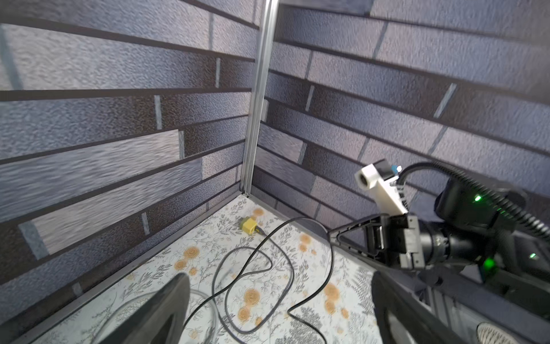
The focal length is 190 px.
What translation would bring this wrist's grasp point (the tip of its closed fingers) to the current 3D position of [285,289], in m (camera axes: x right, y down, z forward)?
(0.020, 0.241, 0.411)

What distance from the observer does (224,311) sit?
1.433 ft

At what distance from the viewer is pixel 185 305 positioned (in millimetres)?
94

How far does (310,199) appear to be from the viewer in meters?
0.721

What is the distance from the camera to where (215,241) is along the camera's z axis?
1.905ft

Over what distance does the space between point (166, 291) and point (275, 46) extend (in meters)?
0.674

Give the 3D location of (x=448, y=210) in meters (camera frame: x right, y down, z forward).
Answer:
(0.227, 0.049, 0.257)

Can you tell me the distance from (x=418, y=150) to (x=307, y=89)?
13.63 inches

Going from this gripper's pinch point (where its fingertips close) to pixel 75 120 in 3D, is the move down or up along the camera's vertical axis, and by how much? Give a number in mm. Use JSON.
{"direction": "up", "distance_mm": 129}

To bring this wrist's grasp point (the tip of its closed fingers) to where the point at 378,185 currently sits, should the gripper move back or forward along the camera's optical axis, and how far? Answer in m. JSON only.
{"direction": "forward", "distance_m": 0.187}

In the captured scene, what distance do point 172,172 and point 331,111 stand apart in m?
0.482

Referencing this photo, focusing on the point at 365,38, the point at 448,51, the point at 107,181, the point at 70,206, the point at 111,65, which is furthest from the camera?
the point at 365,38

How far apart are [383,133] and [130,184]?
2.114 ft

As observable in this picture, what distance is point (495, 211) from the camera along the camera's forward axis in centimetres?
23.0

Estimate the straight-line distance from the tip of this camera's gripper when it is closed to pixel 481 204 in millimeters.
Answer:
280

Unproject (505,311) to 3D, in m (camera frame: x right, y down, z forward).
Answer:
(0.622, 0.360, 0.527)

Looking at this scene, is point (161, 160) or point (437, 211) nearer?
point (437, 211)

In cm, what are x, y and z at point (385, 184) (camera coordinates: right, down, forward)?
(15.4, 1.8, 27.8)

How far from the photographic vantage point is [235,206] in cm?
72.2

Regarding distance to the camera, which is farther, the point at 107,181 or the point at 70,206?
the point at 107,181

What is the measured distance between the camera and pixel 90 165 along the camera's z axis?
14.16 inches

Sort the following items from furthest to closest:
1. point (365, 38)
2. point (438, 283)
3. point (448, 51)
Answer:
point (438, 283) > point (365, 38) > point (448, 51)

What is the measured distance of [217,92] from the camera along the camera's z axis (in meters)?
0.551

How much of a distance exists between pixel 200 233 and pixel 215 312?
0.226 metres

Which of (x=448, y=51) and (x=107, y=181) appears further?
(x=448, y=51)

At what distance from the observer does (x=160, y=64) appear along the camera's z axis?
39.9 centimetres

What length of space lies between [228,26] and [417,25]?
1.467 ft
